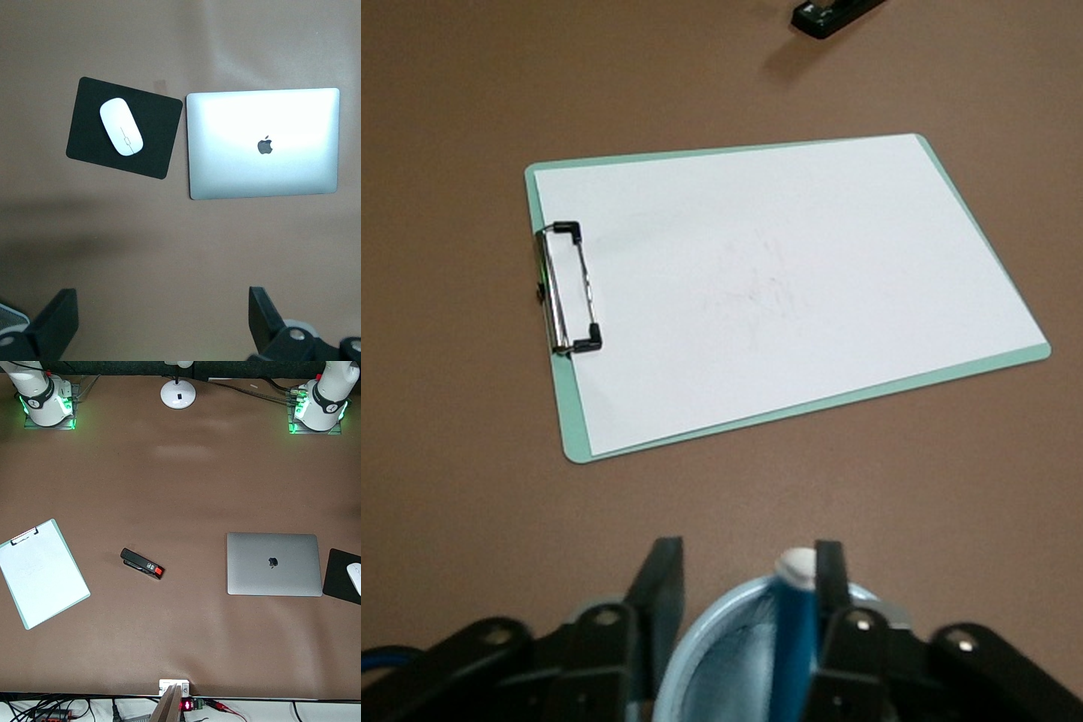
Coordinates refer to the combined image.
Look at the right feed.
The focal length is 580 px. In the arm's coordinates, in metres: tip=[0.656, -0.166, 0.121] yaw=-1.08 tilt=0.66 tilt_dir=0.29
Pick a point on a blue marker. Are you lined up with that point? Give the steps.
Blue marker: at (798, 632)
Going straight down, the gripper lands at: (744, 591)
Error right in the picture ≈ 0.016 m
Error up in the picture ≈ -0.013 m
Picture right, in the arm's axes = (cos(yaw), sin(yaw)) = (cos(-1.08), sin(-1.08)) = (0.471, -0.882)
Picture up, in the arm's axes = (-sin(yaw), cos(yaw)) = (0.882, 0.471)
Move = error right × picture right + error up × picture up = 0.016 × (0.471, -0.882) + (-0.013) × (0.882, 0.471) = (-0.004, -0.020) m
Goal = tip + move = (0.656, -0.166) + (-0.004, -0.020) = (0.652, -0.186) m
Distance to move = √((-0.004)² + (-0.020)²) = 0.02040 m
Lined up (within 0.02 m)? 0.02040 ≥ 0.02, so no
